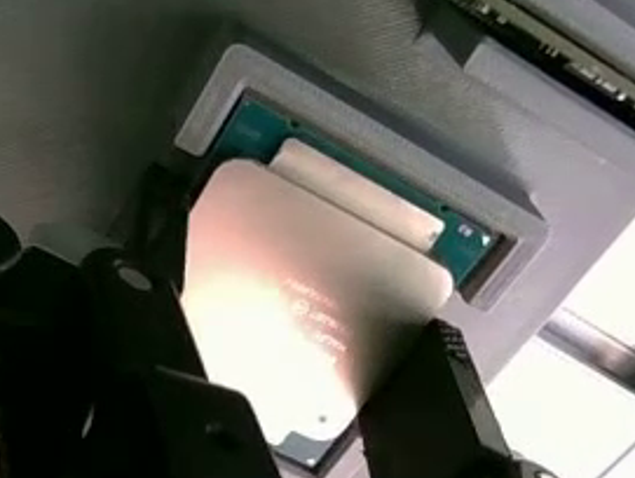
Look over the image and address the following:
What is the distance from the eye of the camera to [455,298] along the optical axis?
0.17 m

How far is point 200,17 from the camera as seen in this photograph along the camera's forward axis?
0.465 ft

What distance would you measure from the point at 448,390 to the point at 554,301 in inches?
1.40

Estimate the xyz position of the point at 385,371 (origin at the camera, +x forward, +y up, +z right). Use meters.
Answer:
(0.156, -0.022, 0.011)

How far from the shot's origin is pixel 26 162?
5.84 inches

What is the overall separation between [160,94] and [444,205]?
1.84 inches

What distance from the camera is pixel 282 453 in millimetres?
162

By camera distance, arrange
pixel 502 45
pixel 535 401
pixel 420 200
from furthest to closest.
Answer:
pixel 535 401 > pixel 420 200 > pixel 502 45

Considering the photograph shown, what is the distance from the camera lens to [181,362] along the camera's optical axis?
10.4 centimetres

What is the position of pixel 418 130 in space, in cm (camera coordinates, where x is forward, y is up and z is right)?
(15.2, 1.7, 1.5)

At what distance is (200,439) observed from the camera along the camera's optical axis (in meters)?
0.09

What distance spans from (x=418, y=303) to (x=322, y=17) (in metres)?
0.05

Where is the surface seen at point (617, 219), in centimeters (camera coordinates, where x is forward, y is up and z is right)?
(16.3, 0.3, 4.9)

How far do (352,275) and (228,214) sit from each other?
22mm

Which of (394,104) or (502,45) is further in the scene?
(394,104)

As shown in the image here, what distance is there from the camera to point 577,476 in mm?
195

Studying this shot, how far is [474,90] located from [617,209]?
0.110 feet

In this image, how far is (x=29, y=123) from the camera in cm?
14.6

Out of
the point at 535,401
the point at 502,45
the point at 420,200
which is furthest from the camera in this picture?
the point at 535,401

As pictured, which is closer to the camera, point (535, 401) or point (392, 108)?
point (392, 108)

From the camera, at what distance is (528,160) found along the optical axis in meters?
0.16

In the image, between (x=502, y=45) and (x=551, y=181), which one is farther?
(x=551, y=181)

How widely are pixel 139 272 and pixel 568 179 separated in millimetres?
75
